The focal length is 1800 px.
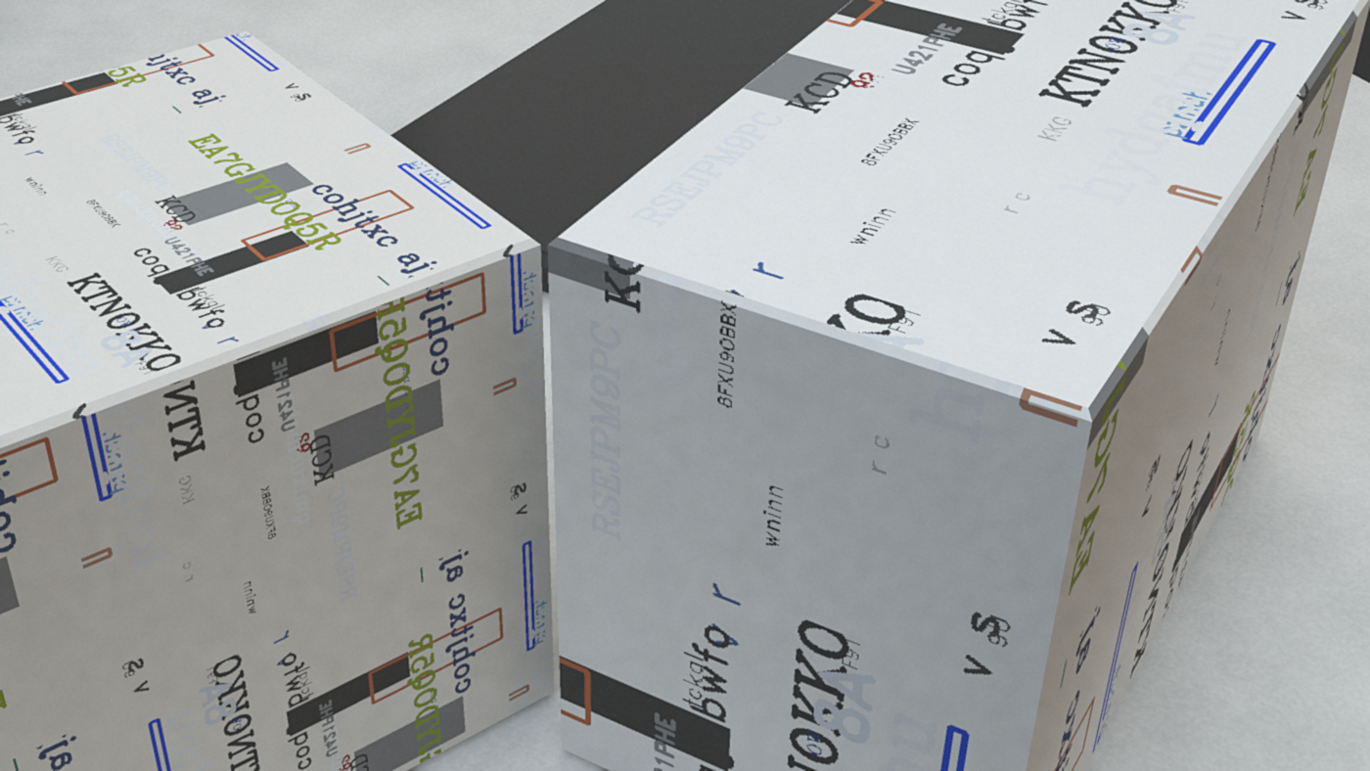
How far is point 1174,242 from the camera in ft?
0.636

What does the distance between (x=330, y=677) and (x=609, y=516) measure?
0.130 feet

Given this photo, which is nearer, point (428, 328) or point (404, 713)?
point (428, 328)

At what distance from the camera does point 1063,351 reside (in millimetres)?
177

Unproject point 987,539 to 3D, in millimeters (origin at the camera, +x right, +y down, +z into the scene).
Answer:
(31, 16, 182)

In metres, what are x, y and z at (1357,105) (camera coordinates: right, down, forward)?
(0.148, -0.062, 0.398)

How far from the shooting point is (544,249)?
325 millimetres

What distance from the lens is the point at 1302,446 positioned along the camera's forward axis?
0.970 feet

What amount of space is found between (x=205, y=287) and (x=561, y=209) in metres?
0.147

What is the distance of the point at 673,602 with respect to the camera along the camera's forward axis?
211mm

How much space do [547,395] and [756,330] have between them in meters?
0.123

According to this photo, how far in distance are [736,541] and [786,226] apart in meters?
0.035

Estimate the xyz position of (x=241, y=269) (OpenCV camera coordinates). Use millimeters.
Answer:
(-49, -13, 197)

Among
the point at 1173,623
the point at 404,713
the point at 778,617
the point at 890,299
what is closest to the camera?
the point at 890,299

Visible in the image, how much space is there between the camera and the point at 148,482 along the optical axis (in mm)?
185

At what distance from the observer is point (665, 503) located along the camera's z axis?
20.4cm

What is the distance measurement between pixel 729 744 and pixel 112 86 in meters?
0.115

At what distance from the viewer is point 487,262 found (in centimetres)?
20.1

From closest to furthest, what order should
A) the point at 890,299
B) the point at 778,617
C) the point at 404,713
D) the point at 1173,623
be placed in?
the point at 890,299
the point at 778,617
the point at 404,713
the point at 1173,623

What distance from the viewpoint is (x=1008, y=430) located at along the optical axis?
0.571ft

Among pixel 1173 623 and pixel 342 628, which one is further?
pixel 1173 623

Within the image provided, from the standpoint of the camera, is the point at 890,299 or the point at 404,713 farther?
the point at 404,713

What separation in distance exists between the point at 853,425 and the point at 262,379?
62mm
